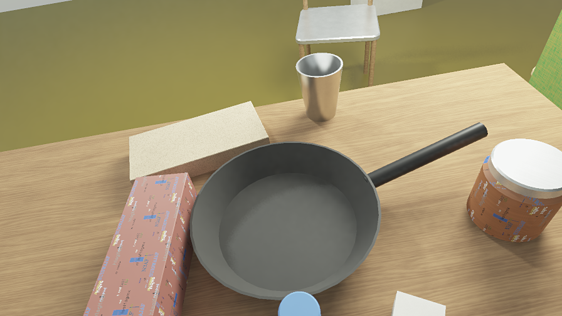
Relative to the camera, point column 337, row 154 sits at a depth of 48.7 cm.
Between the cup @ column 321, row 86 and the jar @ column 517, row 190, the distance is 30.3 cm.
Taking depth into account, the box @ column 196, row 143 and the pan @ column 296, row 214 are 20.8 cm apart.
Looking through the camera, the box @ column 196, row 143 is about 55.6 cm away.
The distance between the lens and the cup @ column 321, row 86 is 54.6 cm.
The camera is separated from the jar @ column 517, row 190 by 35.5 cm.
